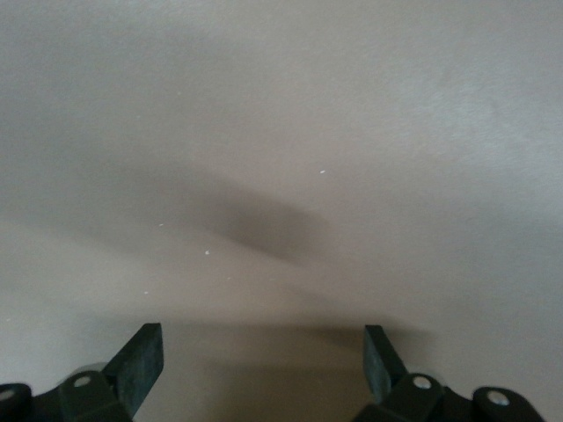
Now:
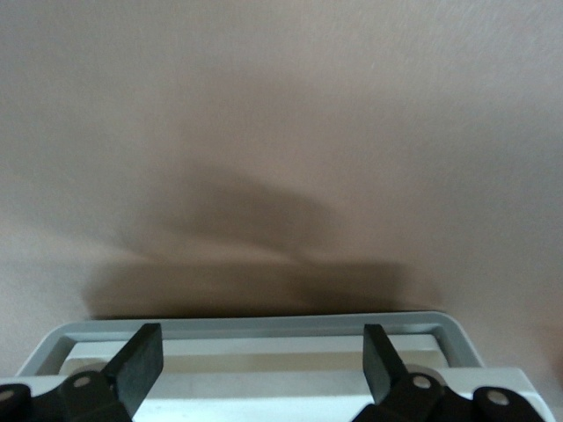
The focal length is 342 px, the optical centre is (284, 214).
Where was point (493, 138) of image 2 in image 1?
[479, 367]
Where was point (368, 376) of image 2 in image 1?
on the gripper
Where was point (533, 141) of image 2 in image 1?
[507, 371]
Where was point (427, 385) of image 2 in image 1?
on the gripper
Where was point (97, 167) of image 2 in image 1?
[202, 363]
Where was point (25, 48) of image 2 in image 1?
[177, 297]
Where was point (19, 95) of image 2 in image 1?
[163, 319]
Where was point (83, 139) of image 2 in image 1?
[198, 346]
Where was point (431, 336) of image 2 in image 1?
out of view
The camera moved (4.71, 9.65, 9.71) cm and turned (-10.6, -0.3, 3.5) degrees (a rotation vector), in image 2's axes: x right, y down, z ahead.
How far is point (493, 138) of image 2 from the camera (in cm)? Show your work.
Same point in image 1: (479, 367)
Lens distortion: small
Without the rotation = (479, 367) rotated by (10.6, 0.3, -3.5) degrees = (477, 285)
Shift in y = 285 - 138 = 147 px
Pixels from centre = 285 - 214 = 71 px
Depth = (focal length · move down - pixels from centre · move ahead) / shift = (342 · 9.65 - 71 · 9.71) / 147 = (3300.3 - 689.41) / 147 = 2610.89 / 147 = 17.8 cm
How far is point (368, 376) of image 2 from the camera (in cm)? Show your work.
Same point in image 1: it moves with the camera, so can't triangulate
Depth by eye ≈ 14.3 cm
